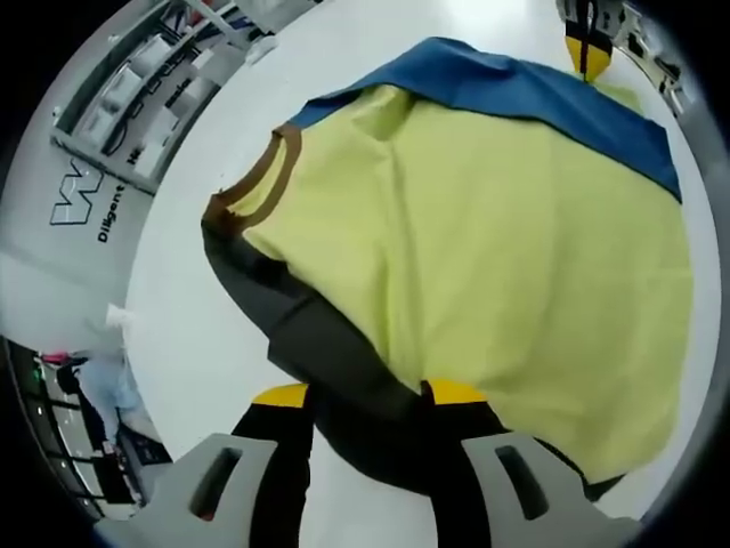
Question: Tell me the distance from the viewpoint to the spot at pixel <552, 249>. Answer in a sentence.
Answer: Judging by eye, the spot at pixel <552, 249> is 10.8 cm from the camera.

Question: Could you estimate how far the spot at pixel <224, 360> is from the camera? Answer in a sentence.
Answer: Measured from the camera, the spot at pixel <224, 360> is 19.5 cm away.

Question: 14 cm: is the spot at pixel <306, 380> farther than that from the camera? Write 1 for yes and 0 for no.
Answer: 0

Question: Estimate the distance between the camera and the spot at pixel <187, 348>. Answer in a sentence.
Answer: The z-distance from the camera to the spot at pixel <187, 348> is 23.0 cm.

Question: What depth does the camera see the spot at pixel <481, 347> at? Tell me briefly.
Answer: The depth of the spot at pixel <481, 347> is 11.2 cm.

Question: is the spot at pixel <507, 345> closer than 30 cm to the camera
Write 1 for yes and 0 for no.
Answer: 1

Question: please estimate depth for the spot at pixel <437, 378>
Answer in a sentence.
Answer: Measured from the camera, the spot at pixel <437, 378> is 11.7 cm away.

